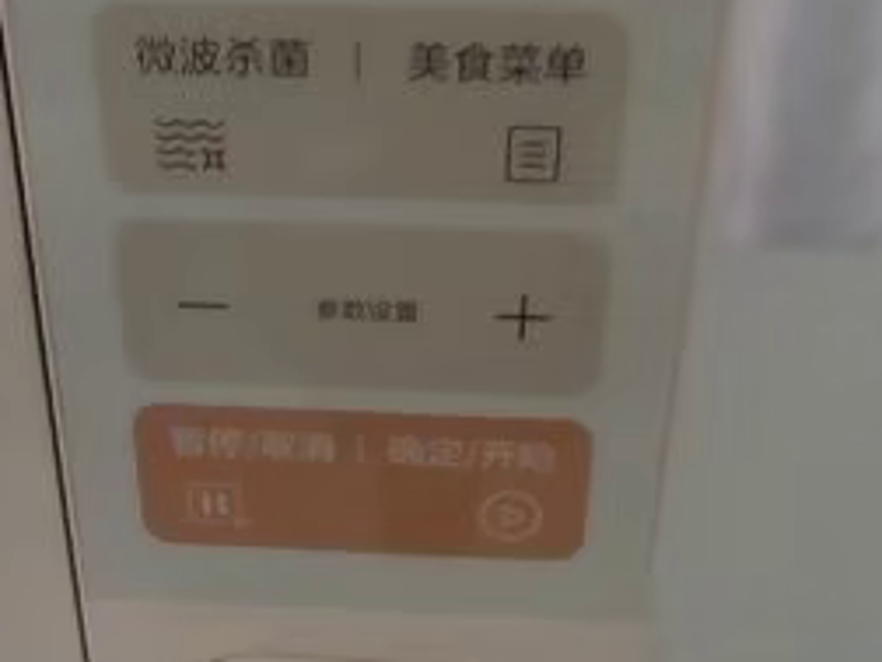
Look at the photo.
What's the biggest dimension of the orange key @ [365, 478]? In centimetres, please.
5.8
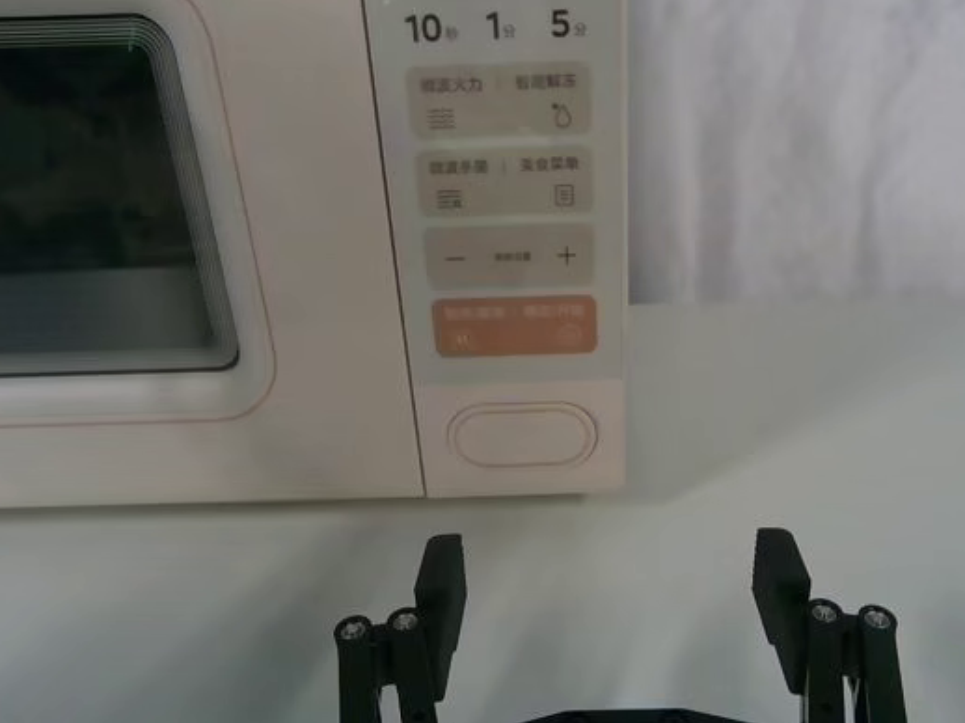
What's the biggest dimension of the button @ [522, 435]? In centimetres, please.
5.6
